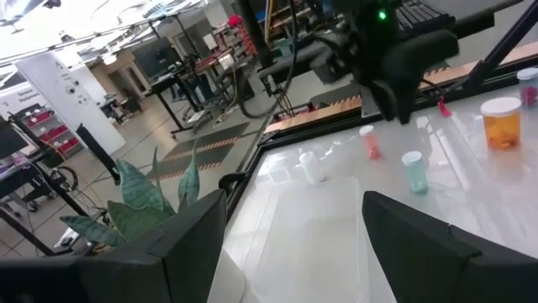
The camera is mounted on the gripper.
[request] Would it be a mistake to describe the pink bottle seen at (366, 133) as being to the right of the white cap seen at (501, 106) in this photo?
[A] yes
[B] no
[reply] [A] yes
[request] A point further along the ray from the pink bottle seen at (366, 133) past the white cap seen at (501, 106) lies on which side of the white cap seen at (501, 106), right or left?
[A] left
[B] right
[reply] [B] right
